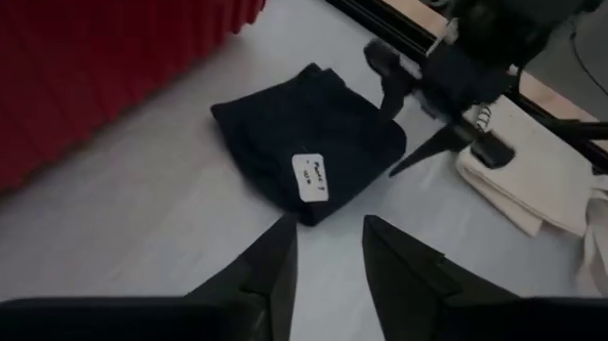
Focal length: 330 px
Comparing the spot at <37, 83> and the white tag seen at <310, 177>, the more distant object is the white tag seen at <310, 177>.
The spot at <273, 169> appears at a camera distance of 35.8 cm.
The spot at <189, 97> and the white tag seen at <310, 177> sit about 18.2 cm from each other.
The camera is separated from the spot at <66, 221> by 30.1 cm.
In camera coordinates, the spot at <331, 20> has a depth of 56.1 cm.
